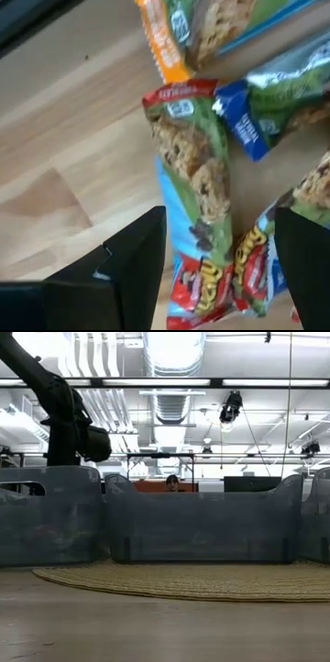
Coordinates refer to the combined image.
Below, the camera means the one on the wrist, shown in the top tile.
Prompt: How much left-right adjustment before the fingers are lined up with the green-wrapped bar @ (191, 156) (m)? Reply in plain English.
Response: To line the gripper up with the green-wrapped bar @ (191, 156), it needs to move 0.011 m to the left.

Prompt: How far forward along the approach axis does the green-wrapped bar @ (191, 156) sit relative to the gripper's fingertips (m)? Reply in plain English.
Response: Along the tool axis, the green-wrapped bar @ (191, 156) sits beyond the tool tip by 0.021 m.

